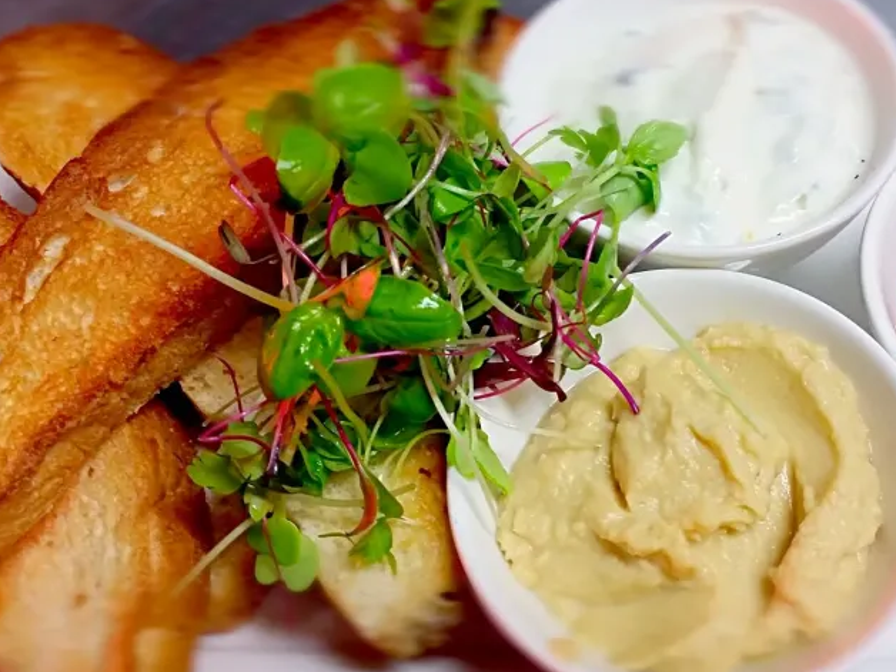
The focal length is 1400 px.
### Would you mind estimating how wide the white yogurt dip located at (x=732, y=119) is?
~6.7cm

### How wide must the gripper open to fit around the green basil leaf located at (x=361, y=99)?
~1.2cm

